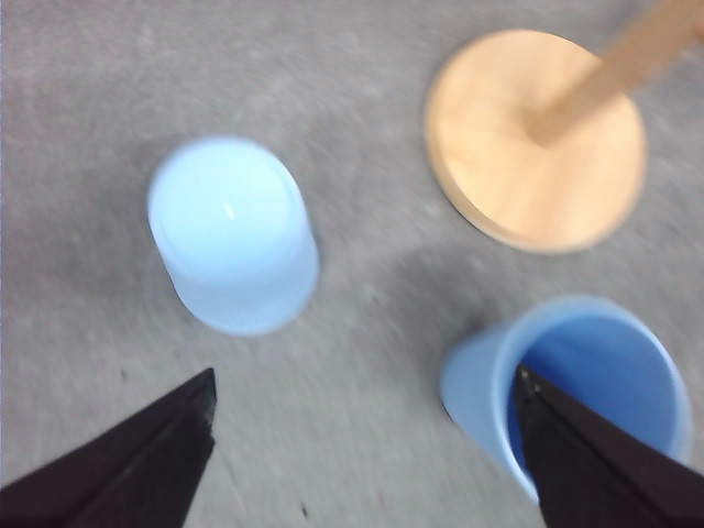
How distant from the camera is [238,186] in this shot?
0.639ft

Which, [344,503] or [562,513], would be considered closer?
[562,513]

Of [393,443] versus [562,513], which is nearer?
[562,513]

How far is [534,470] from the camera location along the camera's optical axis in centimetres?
11.3

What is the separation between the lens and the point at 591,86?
0.27 meters

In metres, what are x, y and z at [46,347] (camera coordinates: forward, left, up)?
(0.273, 0.173, -0.046)

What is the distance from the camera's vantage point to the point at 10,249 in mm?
278

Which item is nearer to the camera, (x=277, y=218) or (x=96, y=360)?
(x=277, y=218)

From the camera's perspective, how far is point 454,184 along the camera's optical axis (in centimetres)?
31.8

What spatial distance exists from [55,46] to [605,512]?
0.36m

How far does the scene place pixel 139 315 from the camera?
0.931ft

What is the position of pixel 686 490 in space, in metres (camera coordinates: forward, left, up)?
(0.076, -0.049, -0.035)

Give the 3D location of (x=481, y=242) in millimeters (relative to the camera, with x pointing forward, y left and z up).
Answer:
(326, -75, 14)

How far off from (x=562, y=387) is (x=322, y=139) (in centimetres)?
20.6

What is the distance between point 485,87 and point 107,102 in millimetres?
237

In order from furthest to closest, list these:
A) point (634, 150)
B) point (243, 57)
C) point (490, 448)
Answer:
point (634, 150), point (243, 57), point (490, 448)

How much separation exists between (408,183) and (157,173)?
0.15 m

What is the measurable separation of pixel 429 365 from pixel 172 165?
189 mm

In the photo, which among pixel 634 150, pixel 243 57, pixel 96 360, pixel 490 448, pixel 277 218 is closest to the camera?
pixel 277 218

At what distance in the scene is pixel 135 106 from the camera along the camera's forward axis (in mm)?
304

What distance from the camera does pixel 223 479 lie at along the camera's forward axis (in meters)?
0.28

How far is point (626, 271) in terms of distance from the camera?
1.114 ft

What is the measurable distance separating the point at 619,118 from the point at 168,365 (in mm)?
331
